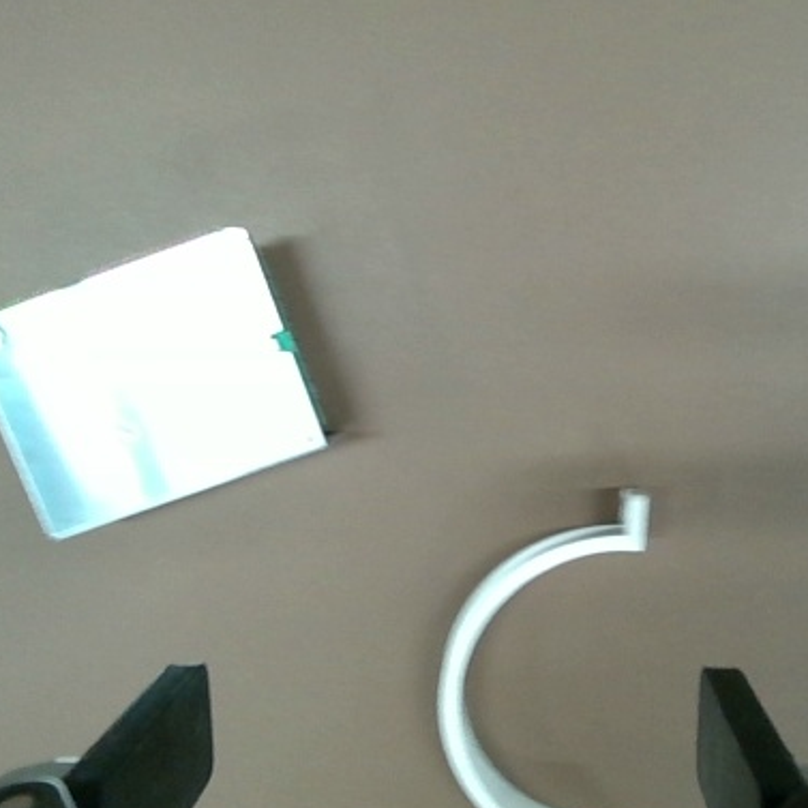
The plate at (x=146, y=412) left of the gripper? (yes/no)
Yes
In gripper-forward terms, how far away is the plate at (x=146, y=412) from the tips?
About 19.4cm
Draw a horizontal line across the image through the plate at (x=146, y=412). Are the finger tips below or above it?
Below
